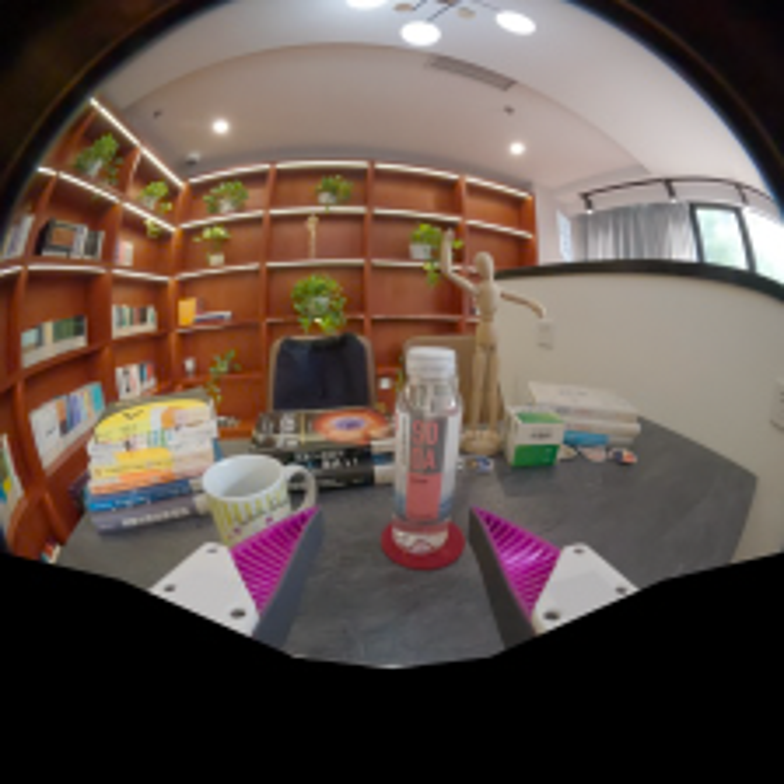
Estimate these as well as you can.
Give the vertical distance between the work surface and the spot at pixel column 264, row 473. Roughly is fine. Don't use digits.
eighty-one millimetres
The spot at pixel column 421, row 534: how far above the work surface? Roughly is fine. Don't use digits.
thirty-one millimetres
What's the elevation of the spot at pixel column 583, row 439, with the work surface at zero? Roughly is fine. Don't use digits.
nineteen millimetres
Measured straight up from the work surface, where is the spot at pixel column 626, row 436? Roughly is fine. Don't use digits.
thirty millimetres
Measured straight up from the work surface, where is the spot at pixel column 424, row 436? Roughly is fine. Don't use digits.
one hundred thirty-three millimetres
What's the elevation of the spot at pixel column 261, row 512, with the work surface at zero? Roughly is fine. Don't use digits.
seventy-seven millimetres
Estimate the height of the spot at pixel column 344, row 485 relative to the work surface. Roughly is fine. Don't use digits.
zero millimetres
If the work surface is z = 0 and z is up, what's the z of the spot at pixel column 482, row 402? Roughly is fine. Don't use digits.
eighty-three millimetres
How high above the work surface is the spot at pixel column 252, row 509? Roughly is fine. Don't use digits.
eighty-three millimetres
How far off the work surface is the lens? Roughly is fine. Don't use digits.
two hundred thirty-one millimetres
